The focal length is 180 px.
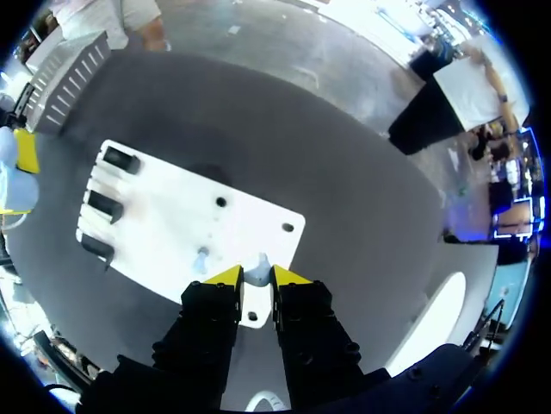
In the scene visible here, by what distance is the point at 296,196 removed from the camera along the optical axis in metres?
0.22

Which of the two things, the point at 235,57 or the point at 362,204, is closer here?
the point at 362,204

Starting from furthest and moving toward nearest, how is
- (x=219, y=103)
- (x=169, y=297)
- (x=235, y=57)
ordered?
(x=235, y=57)
(x=219, y=103)
(x=169, y=297)

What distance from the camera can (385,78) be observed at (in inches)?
48.42

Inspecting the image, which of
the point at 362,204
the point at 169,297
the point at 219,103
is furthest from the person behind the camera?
the point at 362,204

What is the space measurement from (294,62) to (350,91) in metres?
0.50

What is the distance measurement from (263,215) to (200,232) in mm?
74

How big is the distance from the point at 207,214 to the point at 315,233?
131 mm

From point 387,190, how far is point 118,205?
1.234ft

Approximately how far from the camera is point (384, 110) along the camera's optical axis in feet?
3.84

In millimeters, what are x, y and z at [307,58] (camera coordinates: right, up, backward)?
(347, 1153, -1106)

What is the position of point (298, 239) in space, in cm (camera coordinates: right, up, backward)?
(3.9, -4.4, -20.9)

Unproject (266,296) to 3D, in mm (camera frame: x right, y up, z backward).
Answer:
(2, -114, -198)

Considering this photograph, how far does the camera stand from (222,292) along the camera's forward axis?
8.1 centimetres

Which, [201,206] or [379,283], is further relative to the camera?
[379,283]

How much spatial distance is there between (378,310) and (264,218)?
0.840 ft

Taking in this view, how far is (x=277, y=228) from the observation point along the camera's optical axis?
20.5 centimetres

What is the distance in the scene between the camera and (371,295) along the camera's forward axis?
22.5 centimetres

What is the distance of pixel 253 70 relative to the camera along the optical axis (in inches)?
8.69

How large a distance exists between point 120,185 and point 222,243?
15.2 centimetres

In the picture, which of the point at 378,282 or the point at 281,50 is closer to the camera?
the point at 378,282

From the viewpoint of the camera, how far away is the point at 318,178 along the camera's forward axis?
0.732 ft

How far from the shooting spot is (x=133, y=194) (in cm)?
18.0
